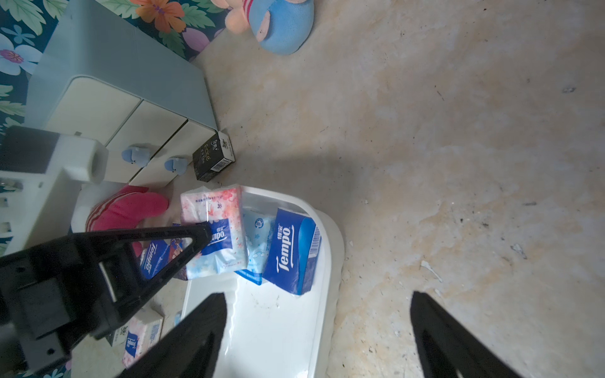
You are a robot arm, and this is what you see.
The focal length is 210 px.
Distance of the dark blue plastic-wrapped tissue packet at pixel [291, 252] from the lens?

about 0.203 m

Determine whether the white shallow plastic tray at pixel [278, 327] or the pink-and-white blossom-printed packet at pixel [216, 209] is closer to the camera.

the pink-and-white blossom-printed packet

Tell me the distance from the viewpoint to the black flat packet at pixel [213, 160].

about 0.310 m

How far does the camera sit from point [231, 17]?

about 0.267 m

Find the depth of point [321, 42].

about 0.278 m

